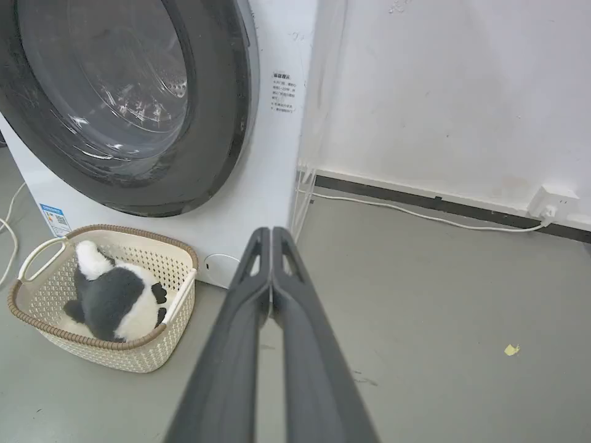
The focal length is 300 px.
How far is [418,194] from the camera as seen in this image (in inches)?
40.67

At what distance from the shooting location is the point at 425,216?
1.03 m

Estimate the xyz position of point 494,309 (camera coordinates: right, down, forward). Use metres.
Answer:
(0.488, 0.218, 0.772)

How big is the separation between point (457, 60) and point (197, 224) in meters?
0.75

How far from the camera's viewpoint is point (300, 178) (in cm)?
54.1

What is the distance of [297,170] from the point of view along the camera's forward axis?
475mm

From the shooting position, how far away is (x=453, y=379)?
618 mm

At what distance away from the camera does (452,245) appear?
941 mm

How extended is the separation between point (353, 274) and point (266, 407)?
40.5 centimetres

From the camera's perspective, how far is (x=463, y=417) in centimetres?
56.4

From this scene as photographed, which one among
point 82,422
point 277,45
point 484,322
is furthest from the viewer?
point 484,322

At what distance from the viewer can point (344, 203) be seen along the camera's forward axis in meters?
1.05

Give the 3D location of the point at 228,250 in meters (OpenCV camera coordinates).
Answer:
(-0.133, 0.057, 0.600)

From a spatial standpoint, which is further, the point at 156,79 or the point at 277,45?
the point at 156,79

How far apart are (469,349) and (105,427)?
0.74 meters

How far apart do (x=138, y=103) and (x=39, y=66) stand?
0.17m

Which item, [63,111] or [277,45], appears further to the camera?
[63,111]

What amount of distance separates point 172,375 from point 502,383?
2.193 feet

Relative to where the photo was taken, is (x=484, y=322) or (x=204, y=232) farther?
(x=484, y=322)

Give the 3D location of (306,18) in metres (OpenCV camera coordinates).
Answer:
(0.012, -0.229, 0.360)

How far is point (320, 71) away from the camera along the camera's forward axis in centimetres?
49.2

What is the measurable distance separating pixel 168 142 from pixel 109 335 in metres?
0.37

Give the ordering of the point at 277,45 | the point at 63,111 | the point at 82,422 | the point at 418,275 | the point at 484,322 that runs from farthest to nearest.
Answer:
the point at 418,275, the point at 484,322, the point at 63,111, the point at 82,422, the point at 277,45
